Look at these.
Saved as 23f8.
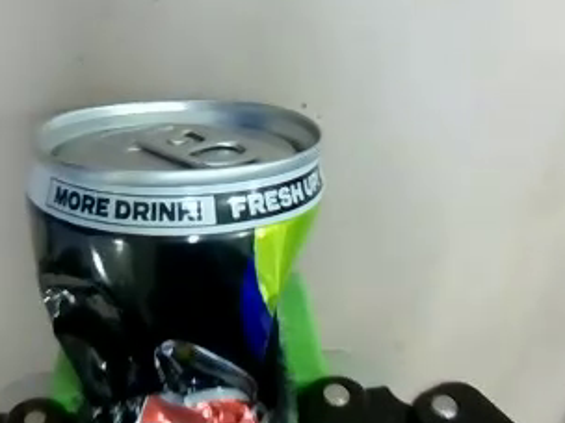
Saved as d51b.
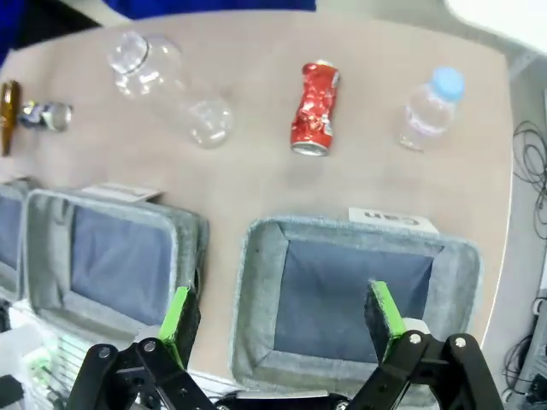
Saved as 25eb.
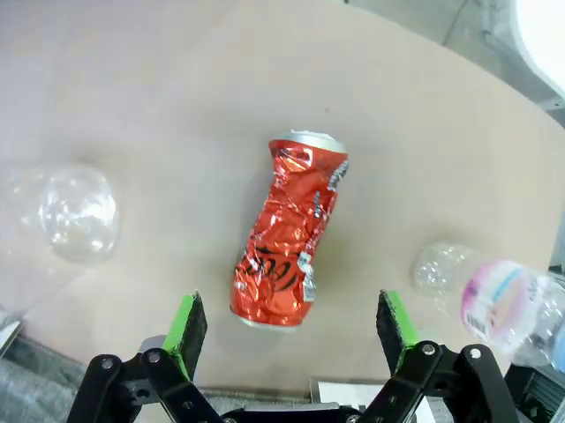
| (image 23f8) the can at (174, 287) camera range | 106 mm |
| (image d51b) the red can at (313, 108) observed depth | 388 mm |
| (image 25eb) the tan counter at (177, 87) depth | 215 mm |
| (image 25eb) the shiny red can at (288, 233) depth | 198 mm |
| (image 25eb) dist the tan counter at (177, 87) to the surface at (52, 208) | 140 mm |
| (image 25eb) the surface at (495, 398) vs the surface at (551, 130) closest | the surface at (495, 398) |
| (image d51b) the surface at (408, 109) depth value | 321 mm |
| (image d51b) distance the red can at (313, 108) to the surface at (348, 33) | 163 mm |
